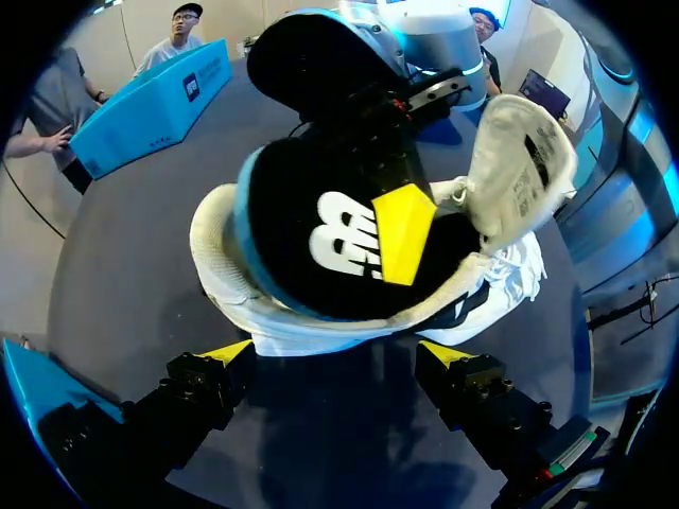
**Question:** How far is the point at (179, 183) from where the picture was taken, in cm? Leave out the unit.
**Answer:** 23.7

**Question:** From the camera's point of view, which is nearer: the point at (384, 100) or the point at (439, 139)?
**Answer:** point at (384, 100)

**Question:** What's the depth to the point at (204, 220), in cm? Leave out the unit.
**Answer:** 8.0

